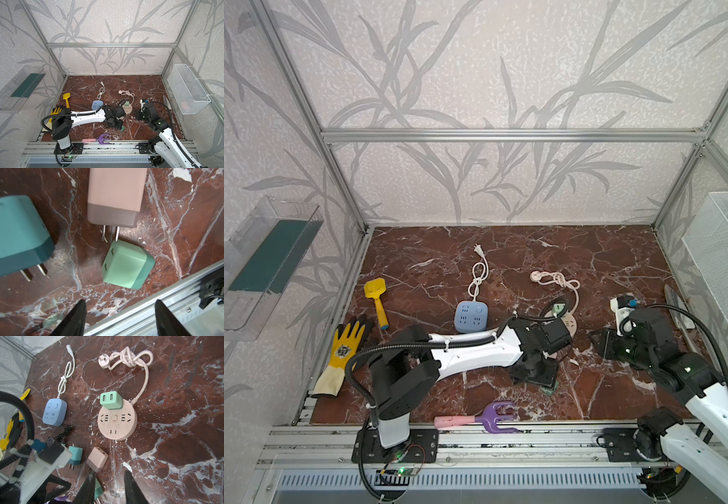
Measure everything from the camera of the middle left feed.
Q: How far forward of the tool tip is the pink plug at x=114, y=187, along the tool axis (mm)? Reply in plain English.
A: Looks like 23 mm.
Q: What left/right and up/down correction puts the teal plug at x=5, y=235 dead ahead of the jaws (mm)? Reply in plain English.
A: 72 mm left and 62 mm up.
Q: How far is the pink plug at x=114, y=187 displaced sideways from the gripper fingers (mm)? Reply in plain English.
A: That's 4 mm left.
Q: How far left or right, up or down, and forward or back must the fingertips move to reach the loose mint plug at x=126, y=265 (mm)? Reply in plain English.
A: The fingertips need to go 6 mm right, 24 mm up and 24 mm forward.
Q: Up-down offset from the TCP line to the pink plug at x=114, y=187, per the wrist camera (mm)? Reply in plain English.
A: Jog 87 mm up.
